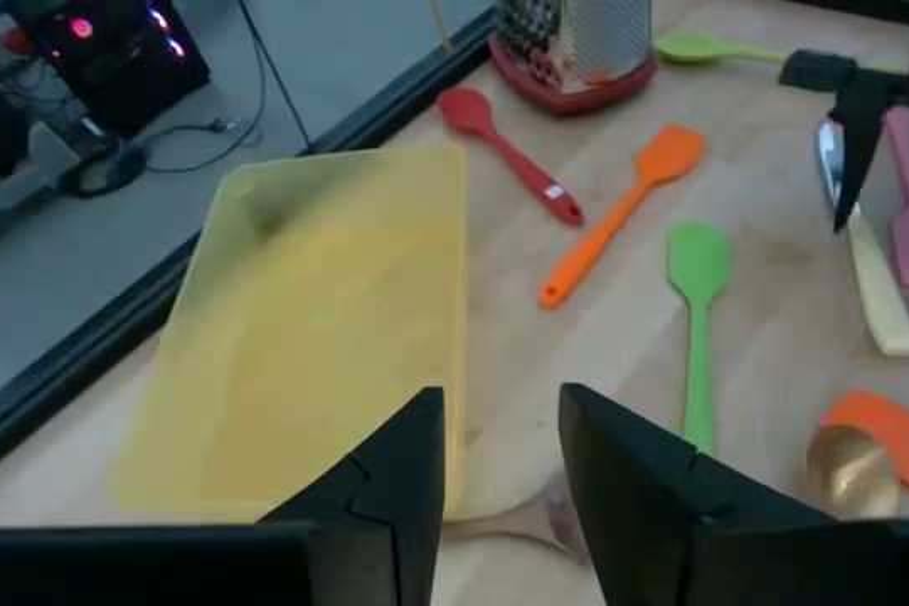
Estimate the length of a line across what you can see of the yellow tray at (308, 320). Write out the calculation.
Real size ≈ 19.4 cm
Opposite edges: (164, 331), (465, 331)
Size in the image = 465 − 164 = 301 px
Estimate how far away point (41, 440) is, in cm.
39.3
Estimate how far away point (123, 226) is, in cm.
187.6
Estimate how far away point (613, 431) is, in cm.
8.2
